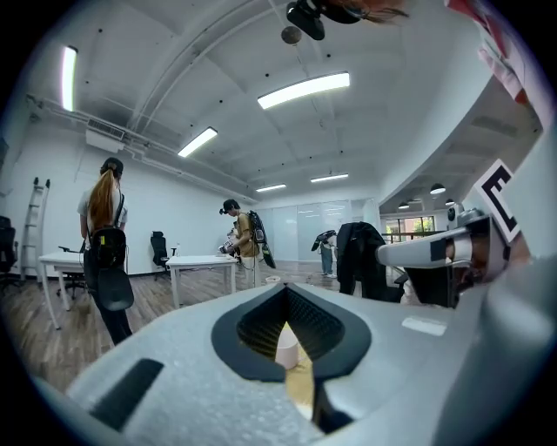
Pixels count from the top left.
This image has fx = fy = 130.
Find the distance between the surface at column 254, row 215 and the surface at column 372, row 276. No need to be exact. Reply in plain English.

Measured point to point, the surface at column 254, row 215 and the surface at column 372, row 276 are 5 feet apart.

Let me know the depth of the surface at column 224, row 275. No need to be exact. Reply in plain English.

The distance from the camera to the surface at column 224, row 275 comes out to 7 feet.

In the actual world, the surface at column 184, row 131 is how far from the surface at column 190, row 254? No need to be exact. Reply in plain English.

The segment joining the surface at column 184, row 131 and the surface at column 190, row 254 has a length of 11 feet.

